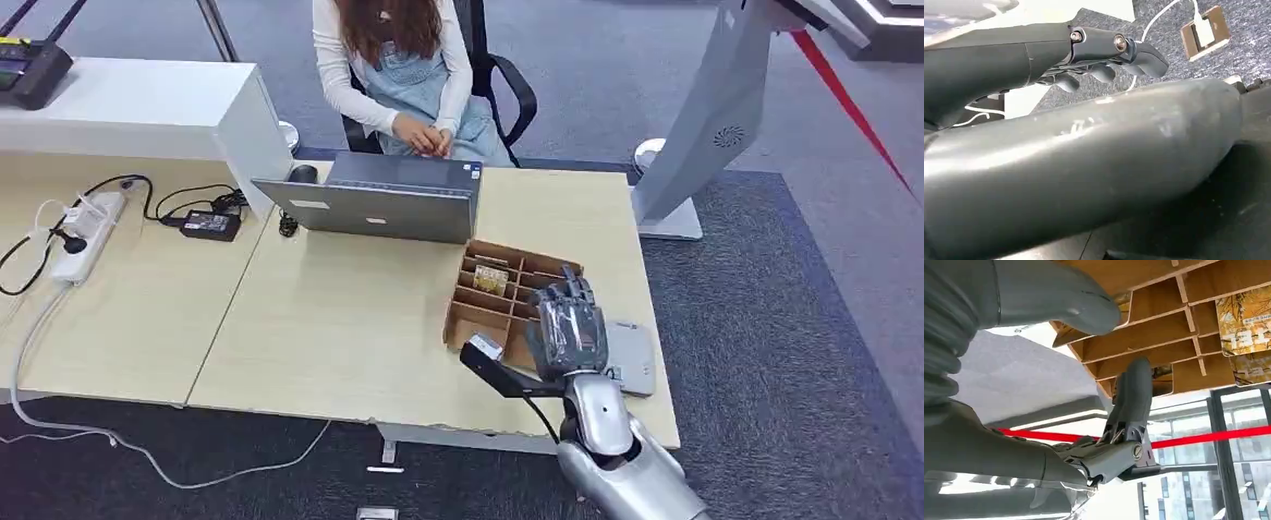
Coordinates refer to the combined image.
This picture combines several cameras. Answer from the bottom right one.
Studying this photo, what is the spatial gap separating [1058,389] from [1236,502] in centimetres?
250.0

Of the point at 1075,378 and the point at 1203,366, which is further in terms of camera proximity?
the point at 1075,378

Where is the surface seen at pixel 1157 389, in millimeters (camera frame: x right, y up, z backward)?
(50, 1, -191)

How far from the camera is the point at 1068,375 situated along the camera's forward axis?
2.450 metres

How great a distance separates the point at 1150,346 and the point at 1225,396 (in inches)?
139.13

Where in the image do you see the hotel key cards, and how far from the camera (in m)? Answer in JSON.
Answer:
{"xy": [1264, 313], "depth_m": 0.151}

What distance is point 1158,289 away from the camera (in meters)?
0.171

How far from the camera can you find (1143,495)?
3513mm

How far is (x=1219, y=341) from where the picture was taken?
0.602ft

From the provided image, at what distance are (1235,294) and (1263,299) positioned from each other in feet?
0.083

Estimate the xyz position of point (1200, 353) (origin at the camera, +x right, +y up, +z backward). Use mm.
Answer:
(84, 30, -185)

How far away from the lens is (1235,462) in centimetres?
281.4

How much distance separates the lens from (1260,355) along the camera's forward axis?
166mm

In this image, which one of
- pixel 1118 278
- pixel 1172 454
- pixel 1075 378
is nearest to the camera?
pixel 1118 278

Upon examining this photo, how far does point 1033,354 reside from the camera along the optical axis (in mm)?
2067

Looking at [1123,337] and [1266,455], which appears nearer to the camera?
[1123,337]

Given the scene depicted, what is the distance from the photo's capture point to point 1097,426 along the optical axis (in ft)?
10.366

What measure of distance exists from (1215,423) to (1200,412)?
0.507m
